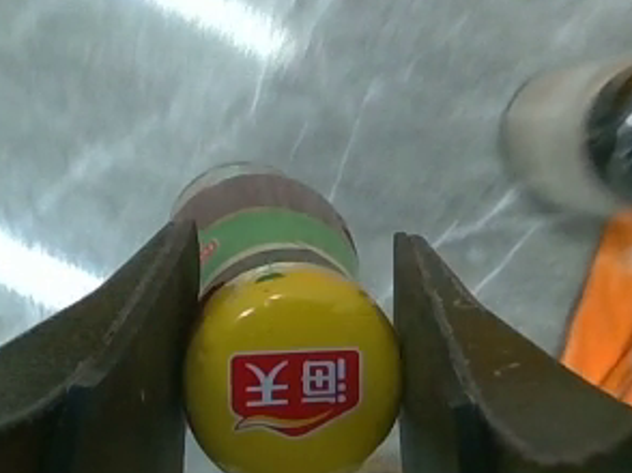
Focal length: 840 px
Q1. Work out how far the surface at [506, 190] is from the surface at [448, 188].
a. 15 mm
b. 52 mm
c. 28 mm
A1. c

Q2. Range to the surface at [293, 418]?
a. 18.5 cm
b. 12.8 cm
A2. b

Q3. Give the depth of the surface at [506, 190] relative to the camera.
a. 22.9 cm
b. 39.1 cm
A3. b

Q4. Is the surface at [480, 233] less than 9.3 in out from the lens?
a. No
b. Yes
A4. a

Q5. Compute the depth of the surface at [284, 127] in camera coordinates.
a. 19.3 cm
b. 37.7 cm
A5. b

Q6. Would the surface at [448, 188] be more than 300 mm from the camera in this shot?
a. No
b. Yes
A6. b

